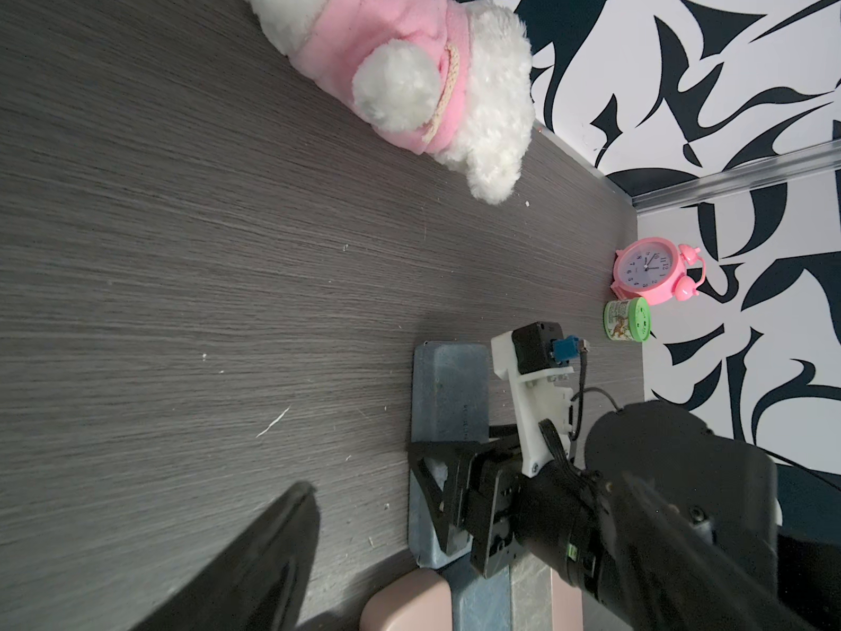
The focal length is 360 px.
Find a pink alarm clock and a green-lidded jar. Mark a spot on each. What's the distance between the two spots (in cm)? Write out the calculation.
Pink alarm clock: at (650, 267), depth ≈ 59.5 cm
Green-lidded jar: at (626, 314), depth ≈ 57.2 cm
Gap across the image ≈ 8.9 cm
Depth gap = 59.5 - 57.2 = 2.3 cm
Total distance = √(gap across the image² + depth gap²) = √(8.9² + 2.3²) = 9.2 cm
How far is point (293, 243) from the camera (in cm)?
24.8
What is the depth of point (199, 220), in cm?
21.0
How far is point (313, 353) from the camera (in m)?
0.252
